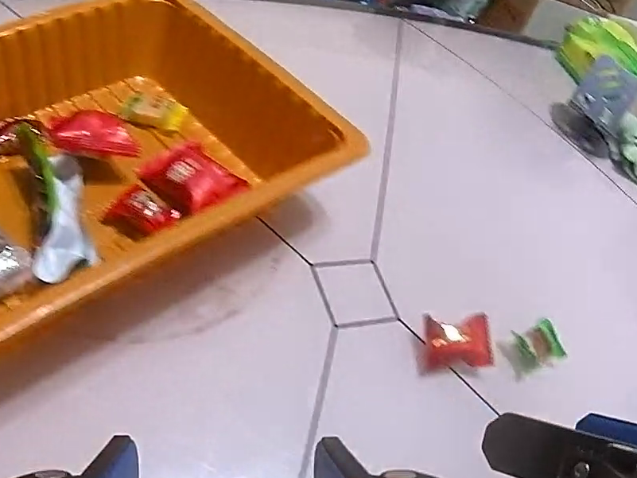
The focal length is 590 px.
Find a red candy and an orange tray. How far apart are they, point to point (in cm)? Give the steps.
Red candy: at (184, 176), depth ~ 35.0 cm
Orange tray: at (259, 122), depth ~ 38.3 cm
Difference across the image ~ 6.5 cm
Depth difference = 38.3 - 35.0 = 3.3 cm
Straight-line distance = sqrt(difference across the image**2 + depth difference**2) = sqrt(6.5**2 + 3.3**2) = 7.3 cm
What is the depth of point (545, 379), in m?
0.359
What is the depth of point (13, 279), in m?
0.297
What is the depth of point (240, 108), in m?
0.390
